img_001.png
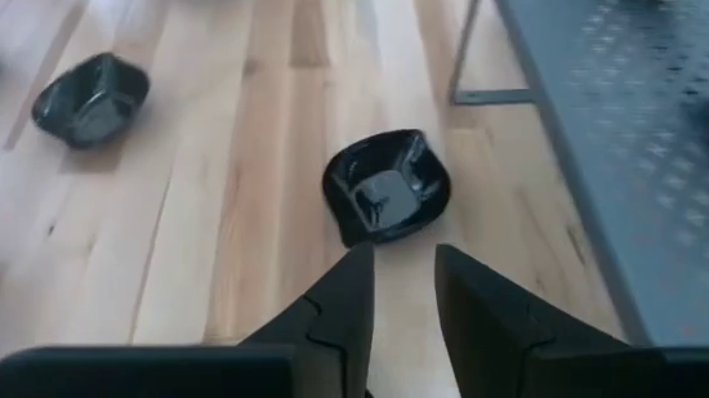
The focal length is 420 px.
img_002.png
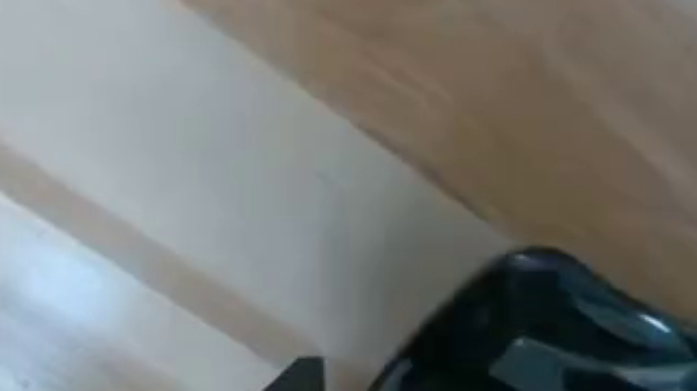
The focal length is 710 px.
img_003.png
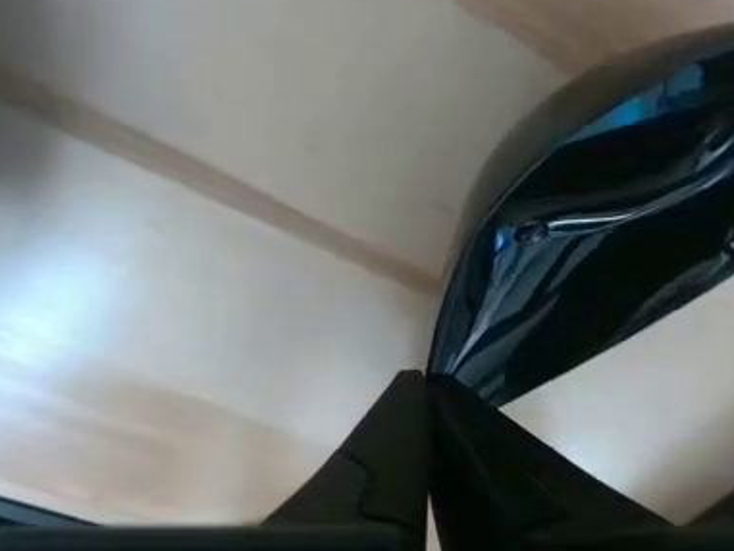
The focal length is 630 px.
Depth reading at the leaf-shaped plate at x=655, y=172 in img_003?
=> approximately 0.093 metres
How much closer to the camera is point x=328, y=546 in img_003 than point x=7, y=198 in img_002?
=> 0.074 metres
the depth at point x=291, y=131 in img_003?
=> approximately 0.096 metres
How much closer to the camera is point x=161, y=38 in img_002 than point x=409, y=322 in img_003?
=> 0.023 metres
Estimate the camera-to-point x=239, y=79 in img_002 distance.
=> approximately 0.096 metres
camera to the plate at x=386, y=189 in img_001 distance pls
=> approximately 0.310 metres
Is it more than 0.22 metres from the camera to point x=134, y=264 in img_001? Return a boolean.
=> true
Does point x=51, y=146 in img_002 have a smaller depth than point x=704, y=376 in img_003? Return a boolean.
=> true
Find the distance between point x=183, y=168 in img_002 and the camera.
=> approximately 0.103 metres
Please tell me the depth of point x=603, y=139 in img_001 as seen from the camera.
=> approximately 0.168 metres
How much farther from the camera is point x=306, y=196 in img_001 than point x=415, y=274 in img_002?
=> 0.212 metres
